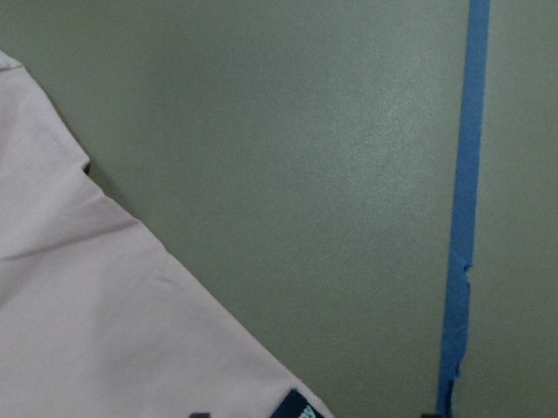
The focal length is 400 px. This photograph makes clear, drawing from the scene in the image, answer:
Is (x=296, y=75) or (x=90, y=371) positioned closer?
(x=90, y=371)

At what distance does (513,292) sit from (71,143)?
20.4 cm

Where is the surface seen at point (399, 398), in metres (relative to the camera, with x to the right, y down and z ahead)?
(0.046, 0.074, 0.157)

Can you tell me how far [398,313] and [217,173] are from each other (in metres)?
0.098

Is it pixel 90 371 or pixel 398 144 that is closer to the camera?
pixel 90 371

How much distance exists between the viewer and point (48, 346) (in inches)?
6.37

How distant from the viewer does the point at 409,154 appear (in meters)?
0.184

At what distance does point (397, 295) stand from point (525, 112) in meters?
0.107

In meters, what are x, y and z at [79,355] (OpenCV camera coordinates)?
(-0.080, 0.059, 0.160)

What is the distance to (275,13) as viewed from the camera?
0.673 feet

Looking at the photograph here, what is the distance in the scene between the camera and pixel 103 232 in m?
0.174

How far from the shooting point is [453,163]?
18.2cm

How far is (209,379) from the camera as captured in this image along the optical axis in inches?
6.23

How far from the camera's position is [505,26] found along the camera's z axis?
0.201 m

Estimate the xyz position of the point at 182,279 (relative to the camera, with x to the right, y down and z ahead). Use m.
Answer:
(-0.041, 0.030, 0.169)

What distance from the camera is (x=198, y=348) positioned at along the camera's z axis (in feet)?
0.529

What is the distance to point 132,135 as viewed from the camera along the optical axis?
188mm

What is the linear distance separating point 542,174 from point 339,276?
103 mm

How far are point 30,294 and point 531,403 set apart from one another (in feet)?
0.673

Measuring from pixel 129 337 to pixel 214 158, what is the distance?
8.4cm
